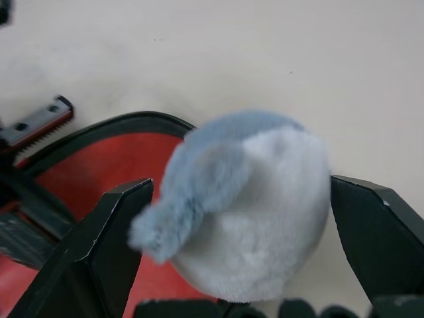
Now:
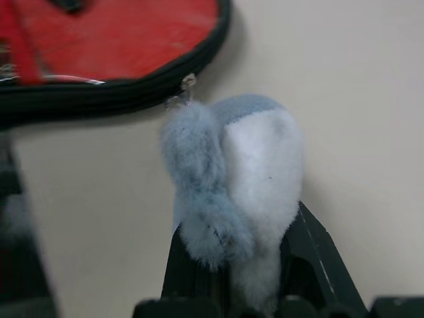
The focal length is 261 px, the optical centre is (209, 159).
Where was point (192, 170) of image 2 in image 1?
moved
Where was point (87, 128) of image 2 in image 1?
out of view
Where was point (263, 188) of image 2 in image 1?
moved
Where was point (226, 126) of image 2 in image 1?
moved
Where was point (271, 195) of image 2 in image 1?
moved
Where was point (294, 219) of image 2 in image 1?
on the gripper
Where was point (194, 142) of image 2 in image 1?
moved
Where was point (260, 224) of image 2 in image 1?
moved
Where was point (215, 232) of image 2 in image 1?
moved
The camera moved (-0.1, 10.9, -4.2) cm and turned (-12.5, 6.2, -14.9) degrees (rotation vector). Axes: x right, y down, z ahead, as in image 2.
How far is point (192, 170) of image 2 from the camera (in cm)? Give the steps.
In image 1: it moved, so can't triangulate
Depth: about 6.1 cm
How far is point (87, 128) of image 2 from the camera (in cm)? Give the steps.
In image 1: out of view, so can't triangulate
Depth: about 17.2 cm
